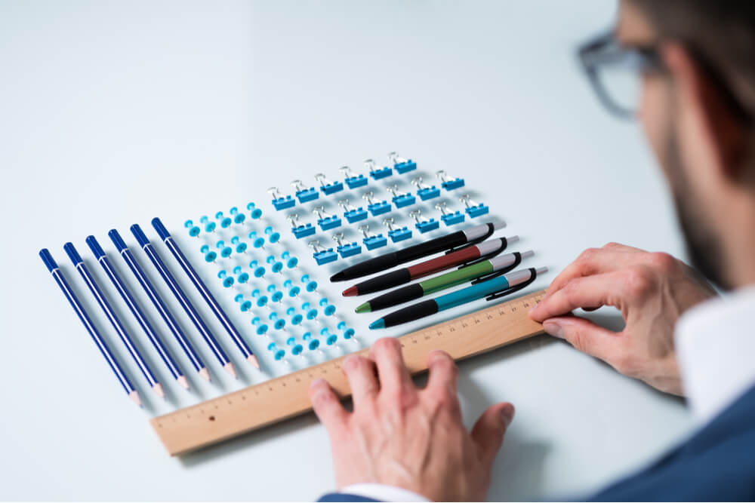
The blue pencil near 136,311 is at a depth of 32 in.
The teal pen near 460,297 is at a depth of 32 in.
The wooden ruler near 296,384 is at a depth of 30 in.
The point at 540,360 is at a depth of 31 in.
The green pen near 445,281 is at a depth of 32 in.
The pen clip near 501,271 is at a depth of 33 in.
